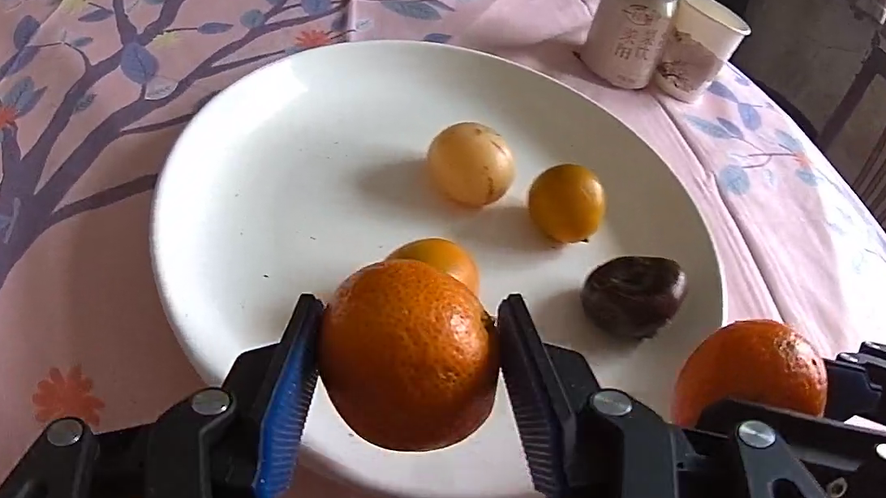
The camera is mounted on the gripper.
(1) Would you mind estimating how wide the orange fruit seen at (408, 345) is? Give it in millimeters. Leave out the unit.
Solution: 38
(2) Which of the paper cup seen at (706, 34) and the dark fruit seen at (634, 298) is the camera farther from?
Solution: paper cup
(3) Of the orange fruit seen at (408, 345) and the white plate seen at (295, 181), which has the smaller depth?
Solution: orange fruit
